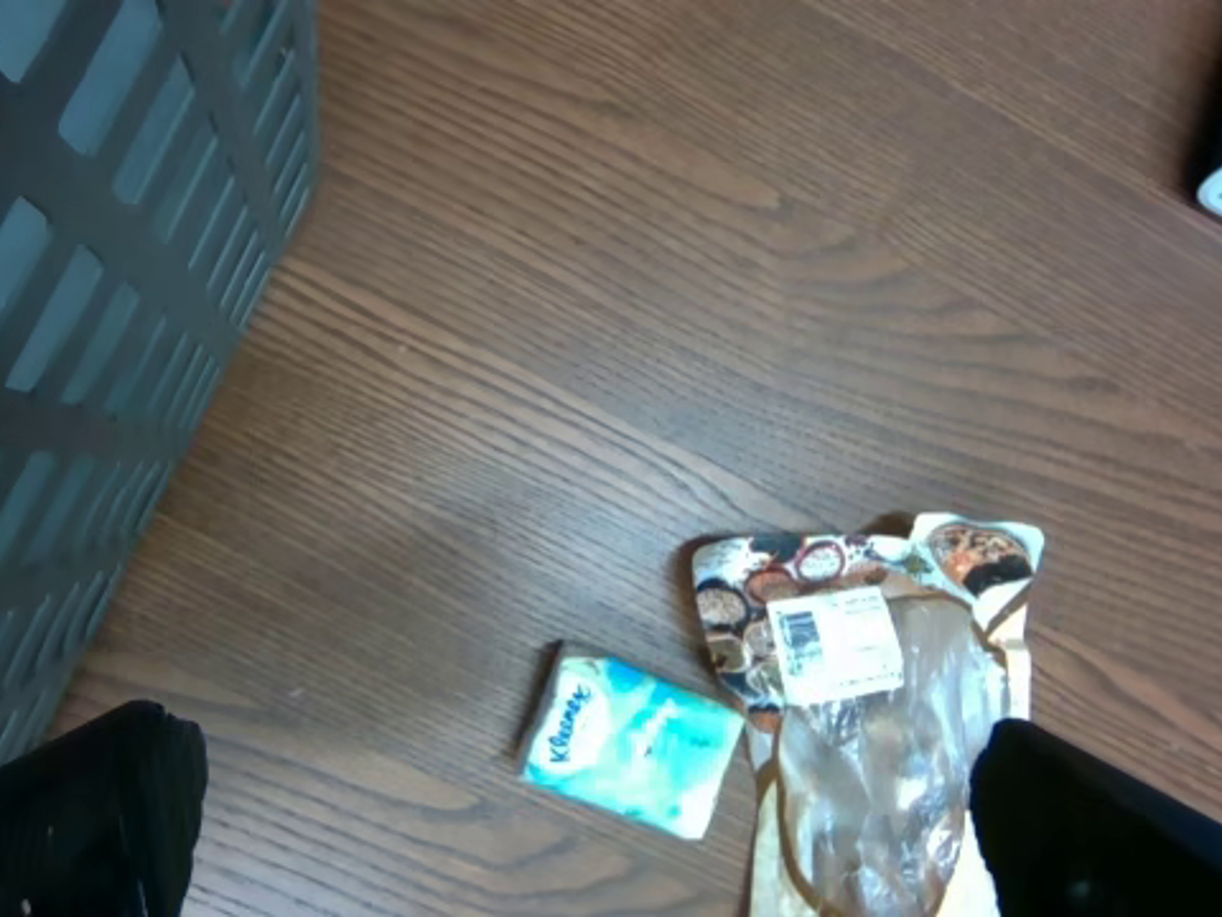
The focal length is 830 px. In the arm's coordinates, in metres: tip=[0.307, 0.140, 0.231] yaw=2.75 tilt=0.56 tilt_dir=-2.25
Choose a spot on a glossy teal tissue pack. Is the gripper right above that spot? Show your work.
Glossy teal tissue pack: pixel (630, 739)
Spot straight below the gripper: (467, 593)
Offset right in the picture ≈ 0.060 m
Offset up in the picture ≈ -0.052 m
Picture right, in the arm's axes = (cos(yaw), sin(yaw)) = (cos(2.75), sin(2.75)) = (-0.924, 0.382)
Picture up, in the arm's axes = (-sin(yaw), cos(yaw)) = (-0.382, -0.924)
Move = offset right × picture right + offset up × picture up = 0.060 × (-0.924, 0.382) + (-0.052) × (-0.382, -0.924) = (-0.036, 0.071) m
Target = tip + move = (0.307, 0.140) + (-0.036, 0.071) = (0.271, 0.211) m
Length of the move = √((-0.036)² + 0.071²) = 0.080 m
Lined up (within 0.02 m)? 0.080 ≥ 0.02, so no
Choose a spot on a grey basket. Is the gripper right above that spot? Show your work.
Grey basket: pixel (42, 154)
Spot straight below the gripper: (467, 593)
Offset right in the picture ≈ -0.076 m
Offset up in the picture ≈ 0.082 m
Picture right, in the arm's axes = (cos(yaw), sin(yaw)) = (cos(2.75), sin(2.75)) = (-0.924, 0.382)
Picture up, in the arm's axes = (-sin(yaw), cos(yaw)) = (-0.382, -0.924)
Move = offset right × picture right + offset up × picture up = -0.076 × (-0.924, 0.382) + 0.082 × (-0.382, -0.924) = (0.039, -0.105) m
Target = tip + move = (0.307, 0.140) + (0.039, -0.105) = (0.346, 0.035) m
Length of the move = √(0.039² + (-0.105)²) = 0.112 m
Lined up (within 0.02 m)? 0.112 ≥ 0.02, so no
